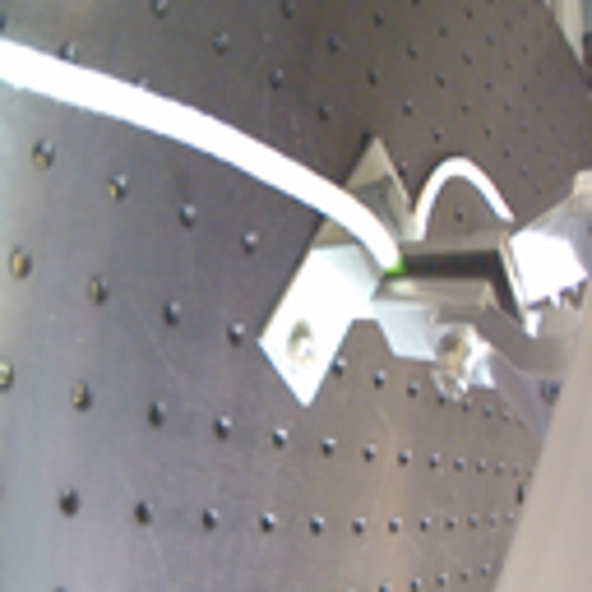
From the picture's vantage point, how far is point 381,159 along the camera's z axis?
20.8 cm

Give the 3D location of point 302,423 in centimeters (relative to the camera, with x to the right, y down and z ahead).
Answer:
(0.4, 3.5, 18.6)

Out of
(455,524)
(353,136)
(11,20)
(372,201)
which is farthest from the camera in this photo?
(455,524)

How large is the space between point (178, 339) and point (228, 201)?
40 mm

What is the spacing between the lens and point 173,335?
0.506ft

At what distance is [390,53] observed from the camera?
219mm

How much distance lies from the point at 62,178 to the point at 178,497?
0.084 meters

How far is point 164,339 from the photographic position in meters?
0.152

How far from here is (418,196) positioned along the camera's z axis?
0.229 meters

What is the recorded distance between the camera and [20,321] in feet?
0.409

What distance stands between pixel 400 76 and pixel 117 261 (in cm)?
15.0

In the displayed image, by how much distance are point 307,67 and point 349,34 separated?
0.029 m

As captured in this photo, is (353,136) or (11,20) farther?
(353,136)

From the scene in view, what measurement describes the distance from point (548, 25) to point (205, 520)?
37.0cm

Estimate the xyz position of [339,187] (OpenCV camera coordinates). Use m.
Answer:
(0.019, -0.034, 0.198)

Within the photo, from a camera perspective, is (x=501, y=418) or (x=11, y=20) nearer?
(x=11, y=20)

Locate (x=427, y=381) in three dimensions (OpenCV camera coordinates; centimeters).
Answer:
(6.6, 3.0, 23.3)

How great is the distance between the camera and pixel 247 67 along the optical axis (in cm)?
17.2

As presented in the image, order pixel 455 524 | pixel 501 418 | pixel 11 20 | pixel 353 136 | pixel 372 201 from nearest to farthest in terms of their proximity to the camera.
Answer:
1. pixel 11 20
2. pixel 372 201
3. pixel 353 136
4. pixel 455 524
5. pixel 501 418

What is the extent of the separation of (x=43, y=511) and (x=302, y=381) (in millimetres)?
97

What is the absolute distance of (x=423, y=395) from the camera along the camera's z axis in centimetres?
23.0

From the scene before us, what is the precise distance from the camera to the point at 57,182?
0.131m
